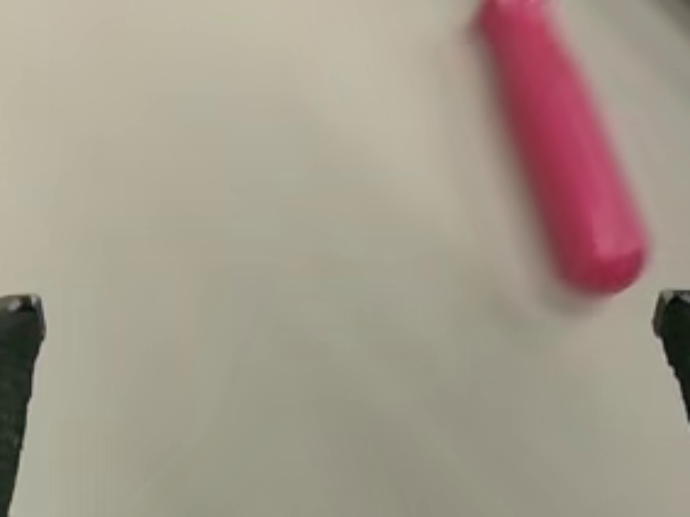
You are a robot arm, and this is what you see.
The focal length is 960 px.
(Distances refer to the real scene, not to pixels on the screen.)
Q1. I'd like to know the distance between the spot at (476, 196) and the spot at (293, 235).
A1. 4.9 centimeters

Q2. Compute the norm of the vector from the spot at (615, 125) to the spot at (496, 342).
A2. 7.3 centimeters

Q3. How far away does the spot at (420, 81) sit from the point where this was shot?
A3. 25.3 centimeters

